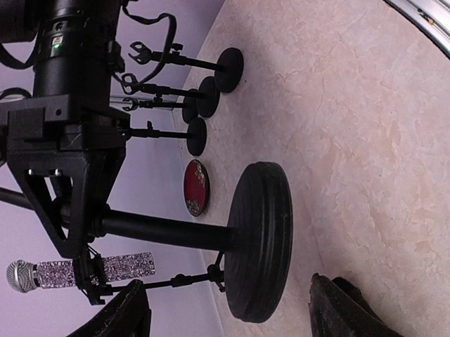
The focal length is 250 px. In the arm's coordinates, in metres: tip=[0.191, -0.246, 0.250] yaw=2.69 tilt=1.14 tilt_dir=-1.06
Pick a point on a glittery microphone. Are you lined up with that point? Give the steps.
Glittery microphone: at (25, 276)
Where the gripper would land if lowered straight down: (420, 220)
Offset right in the picture ≈ -0.281 m
Offset up in the picture ≈ -0.082 m
Picture right, in the arm's axes = (cos(yaw), sin(yaw)) = (cos(2.69), sin(2.69)) = (-0.900, 0.436)
Picture up, in the arm's axes = (-sin(yaw), cos(yaw)) = (-0.436, -0.900)
Move = offset right · picture right + offset up · picture up = -0.281 · (-0.900, 0.436) + (-0.082) · (-0.436, -0.900) = (0.289, -0.049) m
Target = tip + move = (0.191, -0.246) + (0.289, -0.049) = (0.480, -0.295) m
Distance to move = √(0.289² + (-0.049)²) = 0.293 m
Lined up (within 0.02 m)? 0.293 ≥ 0.02, so no
